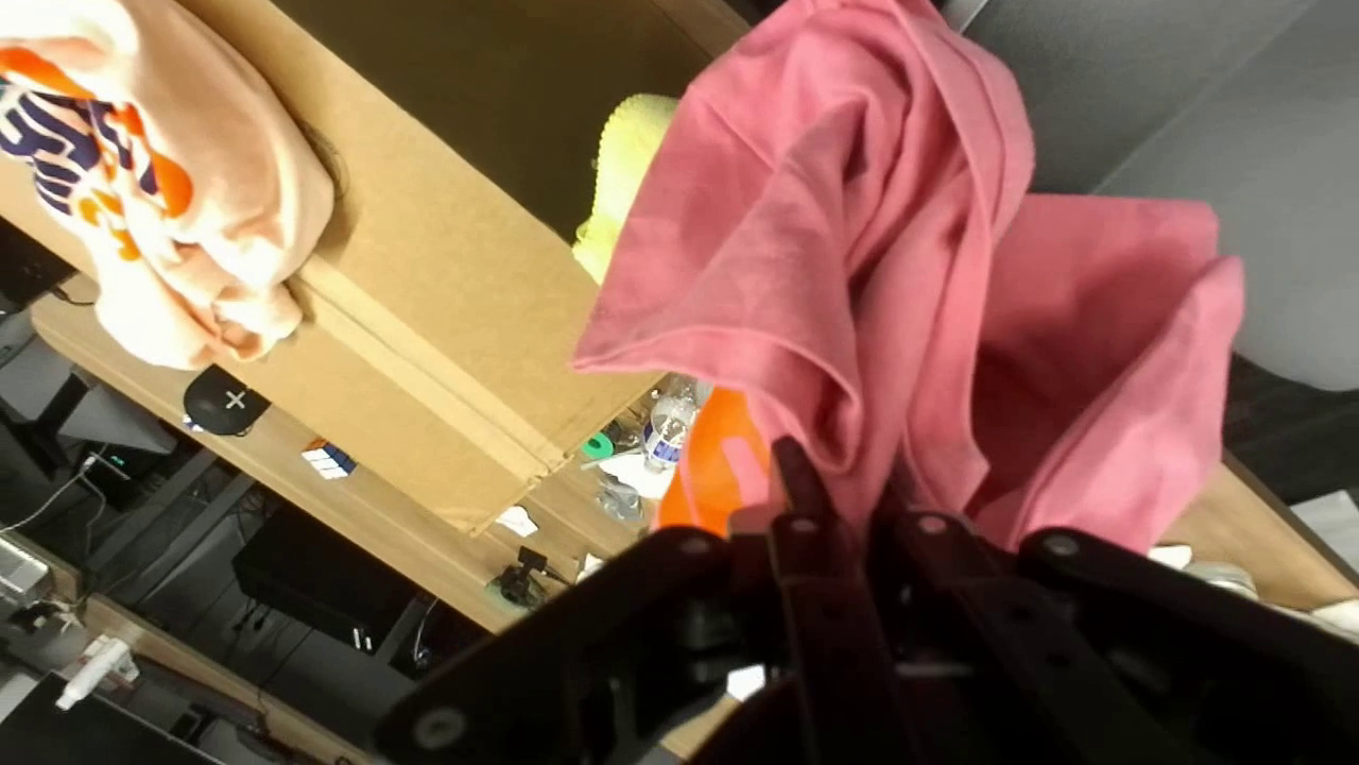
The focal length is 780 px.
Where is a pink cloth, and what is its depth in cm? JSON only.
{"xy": [960, 325], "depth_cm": 15.1}
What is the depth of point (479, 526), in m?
0.667
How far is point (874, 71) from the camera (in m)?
0.168
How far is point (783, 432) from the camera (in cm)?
15.4
